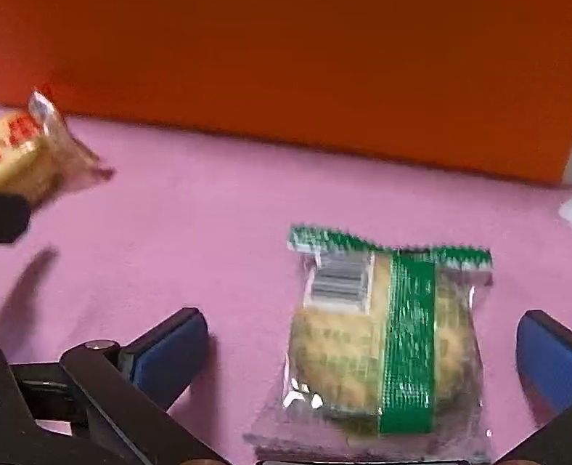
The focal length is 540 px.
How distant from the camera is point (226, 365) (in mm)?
162

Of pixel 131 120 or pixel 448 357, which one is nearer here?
pixel 448 357

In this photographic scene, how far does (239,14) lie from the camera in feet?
0.586

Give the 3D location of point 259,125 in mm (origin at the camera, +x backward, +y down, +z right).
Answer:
(-218, -43, -11)

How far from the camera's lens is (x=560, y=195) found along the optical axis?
197mm

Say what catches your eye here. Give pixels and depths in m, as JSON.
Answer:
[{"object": "green biscuit packet", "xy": [377, 350], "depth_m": 0.137}]

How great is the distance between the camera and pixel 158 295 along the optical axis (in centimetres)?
18.0

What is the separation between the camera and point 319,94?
197 millimetres

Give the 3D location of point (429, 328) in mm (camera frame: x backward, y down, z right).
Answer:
(-140, 26, 38)

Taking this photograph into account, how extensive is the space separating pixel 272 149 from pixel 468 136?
80 mm

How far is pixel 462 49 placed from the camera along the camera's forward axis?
0.164 metres

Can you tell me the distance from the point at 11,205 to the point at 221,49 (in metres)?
0.094

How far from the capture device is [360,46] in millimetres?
175

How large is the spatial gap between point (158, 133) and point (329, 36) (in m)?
0.095

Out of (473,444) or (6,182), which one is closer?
(473,444)

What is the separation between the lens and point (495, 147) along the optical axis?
19.2 cm

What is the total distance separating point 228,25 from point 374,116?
0.064m

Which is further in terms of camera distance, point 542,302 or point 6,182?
point 6,182
